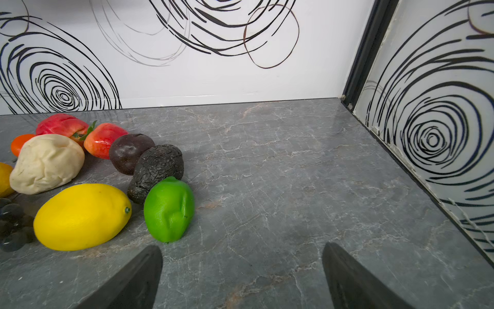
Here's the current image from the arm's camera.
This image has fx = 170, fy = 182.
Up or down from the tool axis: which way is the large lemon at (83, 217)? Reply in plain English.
In the gripper's own frame, pointing straight at the large lemon at (83, 217) requires the gripper to move down.
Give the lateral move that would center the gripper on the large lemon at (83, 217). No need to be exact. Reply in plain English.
I need to move sideways to line up with the large lemon at (83, 217), and the move is 159 millimeters to the left.
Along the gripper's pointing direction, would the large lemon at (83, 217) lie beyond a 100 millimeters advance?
No
